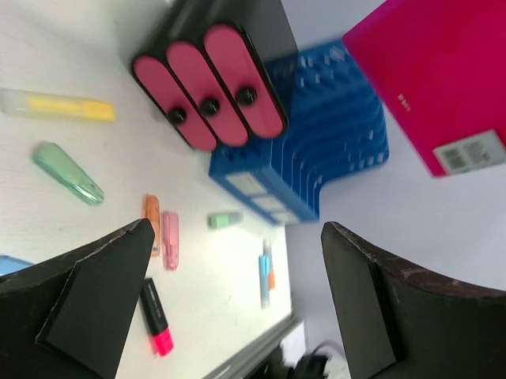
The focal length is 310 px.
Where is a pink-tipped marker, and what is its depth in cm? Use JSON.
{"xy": [169, 217], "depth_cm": 46.1}
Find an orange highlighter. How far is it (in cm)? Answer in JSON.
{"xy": [152, 205], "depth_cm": 43.3}
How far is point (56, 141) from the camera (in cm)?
33.2
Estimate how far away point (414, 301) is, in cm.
6.7
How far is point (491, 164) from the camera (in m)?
0.387
